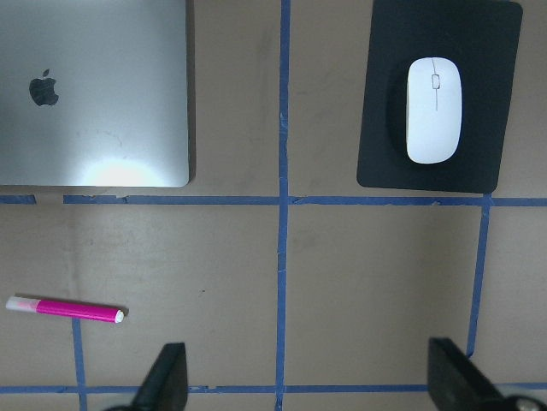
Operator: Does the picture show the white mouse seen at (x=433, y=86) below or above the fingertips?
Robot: Above.
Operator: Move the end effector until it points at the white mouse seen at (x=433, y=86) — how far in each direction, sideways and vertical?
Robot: Right: 153 millimeters; up: 159 millimeters.
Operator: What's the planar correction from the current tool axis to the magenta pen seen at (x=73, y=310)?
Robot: Left: 251 millimeters; down: 92 millimeters.
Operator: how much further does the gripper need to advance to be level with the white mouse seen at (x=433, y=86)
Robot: Approximately 269 millimeters.
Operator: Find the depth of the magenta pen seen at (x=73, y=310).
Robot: Approximately 462 millimeters.
